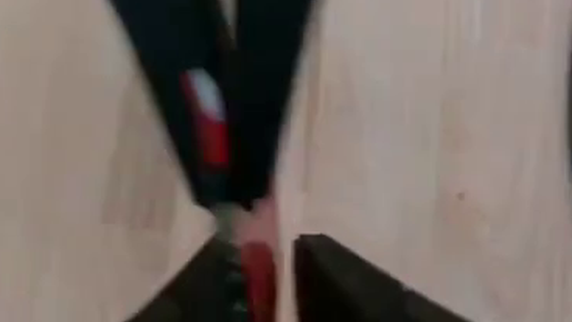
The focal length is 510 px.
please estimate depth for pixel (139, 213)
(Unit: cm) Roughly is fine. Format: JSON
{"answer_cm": 17}

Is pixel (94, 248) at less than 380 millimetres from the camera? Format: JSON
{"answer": true}

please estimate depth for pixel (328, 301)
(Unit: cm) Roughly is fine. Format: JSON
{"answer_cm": 8}

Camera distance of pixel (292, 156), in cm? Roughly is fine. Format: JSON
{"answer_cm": 18}

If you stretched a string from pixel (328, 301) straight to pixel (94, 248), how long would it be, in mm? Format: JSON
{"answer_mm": 116}

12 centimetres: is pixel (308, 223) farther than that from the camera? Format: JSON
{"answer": true}

